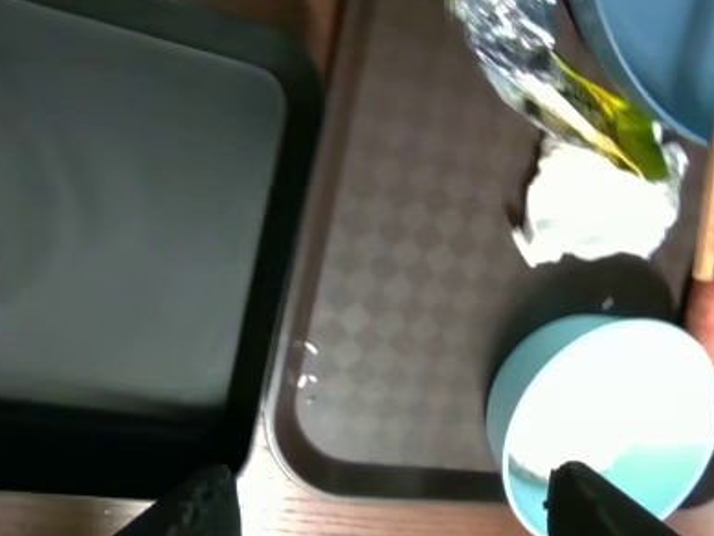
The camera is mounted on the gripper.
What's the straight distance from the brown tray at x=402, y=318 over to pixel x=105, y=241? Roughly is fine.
135 millimeters.

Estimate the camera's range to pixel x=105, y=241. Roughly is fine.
250 millimeters.

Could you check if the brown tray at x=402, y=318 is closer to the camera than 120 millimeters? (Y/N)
N.

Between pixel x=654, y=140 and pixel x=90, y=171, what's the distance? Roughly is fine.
245 millimeters.

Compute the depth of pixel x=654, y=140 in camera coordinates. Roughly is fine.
269 millimeters.

